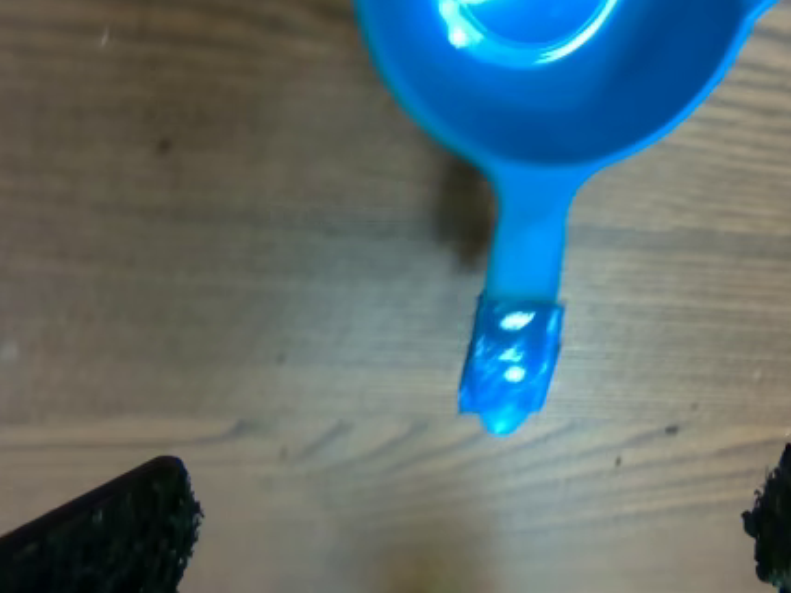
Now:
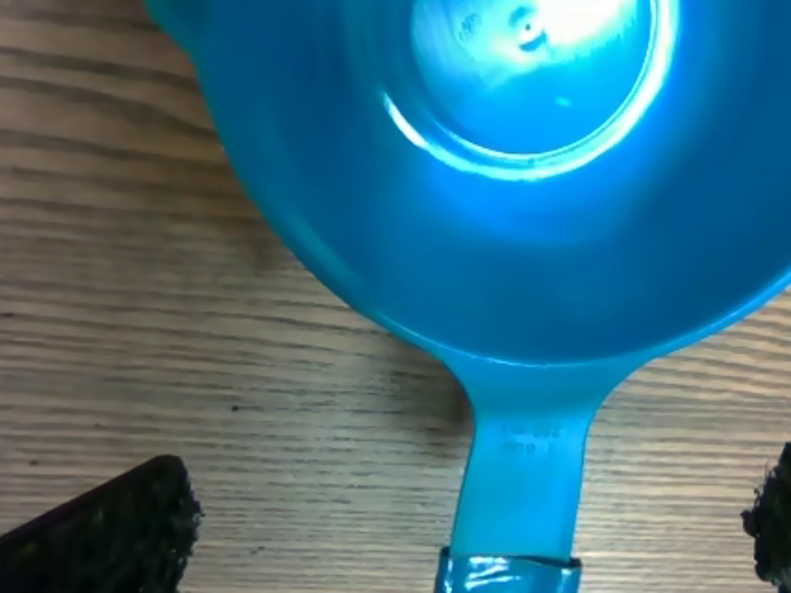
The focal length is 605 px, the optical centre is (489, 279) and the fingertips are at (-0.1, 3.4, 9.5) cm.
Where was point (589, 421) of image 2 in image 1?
[568, 202]
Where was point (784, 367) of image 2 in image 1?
[709, 208]
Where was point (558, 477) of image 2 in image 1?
[551, 242]
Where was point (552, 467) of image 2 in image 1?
[547, 236]
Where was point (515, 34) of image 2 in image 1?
out of view
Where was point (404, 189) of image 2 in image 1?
[455, 68]
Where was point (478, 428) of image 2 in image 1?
[504, 208]
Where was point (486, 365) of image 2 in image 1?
[509, 166]
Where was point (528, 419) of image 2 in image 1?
[532, 199]
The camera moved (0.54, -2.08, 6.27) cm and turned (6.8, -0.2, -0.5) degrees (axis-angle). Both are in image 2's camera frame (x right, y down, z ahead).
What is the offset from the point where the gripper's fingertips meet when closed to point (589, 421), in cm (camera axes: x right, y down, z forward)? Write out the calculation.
In image 1: (568, 202)
Lens distortion: small
Without the rotation = (568, 202) rotated by (-6.8, 0.2, 0.5) degrees = (570, 275)
Disparity in y = 275 - 421 = -146 px
Pixels from centre = 275 - 279 = -4 px
Depth = (focal length * move down - pixels from centre * move ahead) / disparity = (605 * (-2.08) - (-4) * 6.27) / (-146) = (-1258.4 - (-25.08)) / (-146) = -1233.32 / (-146) = 8.4 cm
Right of the camera = (x - centre x) * depth / focal length = (589 - 489) * 8.4 / 605 = 1.4 cm
Down from the camera = (y - centre y) * depth / focal length = (421 - 279) * 8.4 / 605 = 2.0 cm
From the fingertips = (right, down, depth) - fingertips = (1.4, 2.0, 8.4) - (-0.1, 3.4, 9.5) = (1.5, -1.4, -1.1) cm
Would the fingertips close on that exact spot? maybe
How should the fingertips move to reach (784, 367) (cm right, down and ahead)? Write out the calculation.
In image 1: (709, 208)
Lens distortion: small
Without the rotation = (709, 208) rotated by (-6.8, 0.2, 0.5) degrees = (710, 282)
Disparity in y = 282 - 367 = -85 px
Pixels from centre = 282 - 279 = 3 px
Depth = (focal length * move down - pixels from centre * move ahead) / disparity = (605 * (-2.08) - 3 * 6.27) / (-85) = (-1258.4 - 18.81) / (-85) = -1277.21 / (-85) = 15.0 cm
Right of the camera = (x - centre x) * depth / focal length = (784 - 489) * 15.0 / 605 = 7.3 cm
Down from the camera = (y - centre y) * depth / focal length = (367 - 279) * 15.0 / 605 = 2.2 cm
From the fingertips = (right, down, depth) - fingertips = (7.3, 2.2, 15.0) - (-0.1, 3.4, 9.5) = (7.4, -1.2, 5.5) cm
Would the fingertips close on that exact spot? no
